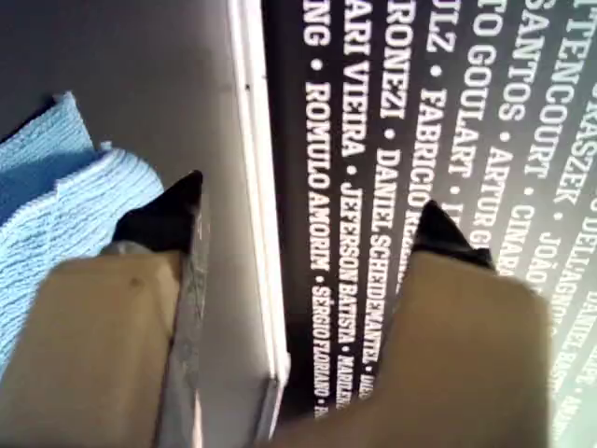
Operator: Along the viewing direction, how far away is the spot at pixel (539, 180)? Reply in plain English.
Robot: Maybe 23.6 in.
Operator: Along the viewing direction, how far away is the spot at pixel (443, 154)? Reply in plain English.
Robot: Maybe 23.6 in.
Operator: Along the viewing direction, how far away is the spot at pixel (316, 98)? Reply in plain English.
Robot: Maybe 22.9 in.
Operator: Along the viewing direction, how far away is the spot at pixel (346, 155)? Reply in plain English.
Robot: Maybe 24.6 in.
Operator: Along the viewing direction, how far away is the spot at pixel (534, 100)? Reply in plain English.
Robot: Maybe 21.1 in.
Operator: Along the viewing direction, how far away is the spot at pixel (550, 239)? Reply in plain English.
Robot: Maybe 25.7 in.
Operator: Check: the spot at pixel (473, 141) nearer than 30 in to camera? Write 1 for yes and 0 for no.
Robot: 1
